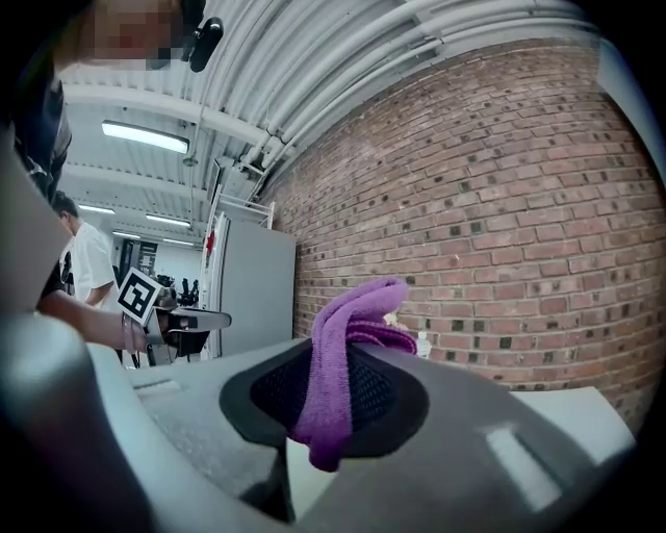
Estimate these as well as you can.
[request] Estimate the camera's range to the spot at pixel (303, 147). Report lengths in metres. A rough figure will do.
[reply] Depth: 1.51 m.
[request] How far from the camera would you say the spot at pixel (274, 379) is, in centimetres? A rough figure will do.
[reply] 6 cm, roughly.
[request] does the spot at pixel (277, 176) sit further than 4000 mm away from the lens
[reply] No.
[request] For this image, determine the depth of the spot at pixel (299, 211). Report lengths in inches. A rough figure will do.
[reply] The depth is 53 in.
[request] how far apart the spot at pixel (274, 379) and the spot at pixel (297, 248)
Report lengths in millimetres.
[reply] That's roughly 1270 mm.
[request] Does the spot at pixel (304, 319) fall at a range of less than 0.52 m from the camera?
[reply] No.
